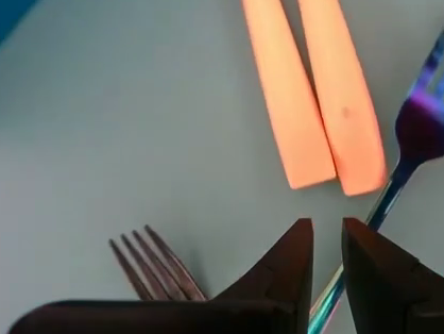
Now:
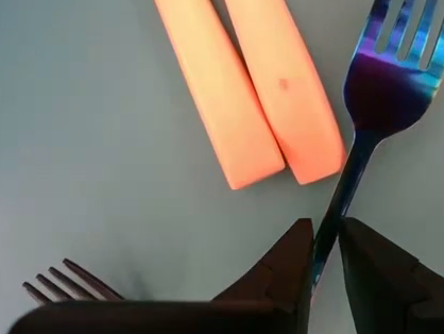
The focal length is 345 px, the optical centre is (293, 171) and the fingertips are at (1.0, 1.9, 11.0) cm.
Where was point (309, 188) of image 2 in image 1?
[352, 199]
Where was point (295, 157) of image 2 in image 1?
[345, 173]
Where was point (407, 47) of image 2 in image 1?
out of view
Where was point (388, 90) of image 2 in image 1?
[431, 127]
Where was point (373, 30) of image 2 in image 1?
[424, 78]
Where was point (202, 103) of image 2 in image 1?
[273, 109]
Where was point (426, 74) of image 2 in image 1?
out of view
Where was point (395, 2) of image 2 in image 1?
out of view
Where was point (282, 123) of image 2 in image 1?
[339, 143]
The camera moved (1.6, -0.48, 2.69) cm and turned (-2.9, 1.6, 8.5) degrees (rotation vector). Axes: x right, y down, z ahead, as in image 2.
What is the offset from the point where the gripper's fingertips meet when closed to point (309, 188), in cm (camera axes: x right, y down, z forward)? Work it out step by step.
Same point in image 1: (352, 199)
Lens distortion: small
With the camera's turn undone = (352, 199) rotated by (2.9, -1.6, -8.5) degrees = (344, 173)
Shift in x = 344 - 309 = 35 px
Pixels from centre = 344 - 293 = 51 px
Depth = (focal length × move right - pixels from centre × move ahead) / shift = (345 × 1.6 - 51 × 2.69) / 35 = (552 - 137.19) / 35 = 414.81 / 35 = 11.9 cm
Right of the camera = (x - centre x) × depth / focal length = (309 - 293) × 11.9 / 345 = 0.6 cm
Down from the camera = (y - centre y) × depth / focal length = (188 - 171) × 11.9 / 345 = 0.6 cm
Offset = (right, down, depth) - fingertips = (0.6, 0.6, 11.9) - (1.0, 1.9, 11.0) = (-0.4, -1.3, 0.9) cm
Would the fingertips close on that exact spot? maybe
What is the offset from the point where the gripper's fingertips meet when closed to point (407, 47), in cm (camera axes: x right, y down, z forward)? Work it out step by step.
Same point in image 1: out of view, so can't triangulate
Estimated depth ≈ 9.7 cm
Right of the camera = (x - centre x) × depth / focal length = (407 - 293) × 9.7 / 345 = 3.2 cm
Down from the camera = (y - centre y) × depth / focal length = (47 - 171) × 9.7 / 345 = -3.5 cm
Offset = (right, down, depth) - fingertips = (3.2, -3.5, 9.7) - (1.0, 1.9, 11.0) = (2.2, -5.4, -1.3) cm
Would the fingertips close on that exact spot? no
